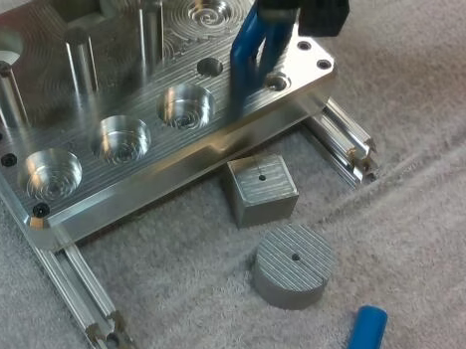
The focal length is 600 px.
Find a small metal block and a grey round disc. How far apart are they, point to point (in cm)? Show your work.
Small metal block: at (261, 189), depth ≈ 41.1 cm
Grey round disc: at (294, 258), depth ≈ 38.6 cm
Gap in the image plane ≈ 4.9 cm
Depth gap = 41.1 - 38.6 = 2.5 cm
Distance = √(gap in the image plane² + depth gap²) = √(4.9² + 2.5²) = 5.5 cm
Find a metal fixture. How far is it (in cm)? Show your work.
Pixel: (341, 139)
Opposite edges: (318, 114), (374, 176)
Size in pixels = √((374 - 318)² + (176 - 114)²) = 84 px
True size ≈ 6.2 cm
Depth = focal length · true size / size in pixels = 600 · 6.2 / 84 = 44.3 cm
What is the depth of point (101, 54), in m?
0.435
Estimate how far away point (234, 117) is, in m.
0.406
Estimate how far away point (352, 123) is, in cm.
44.4
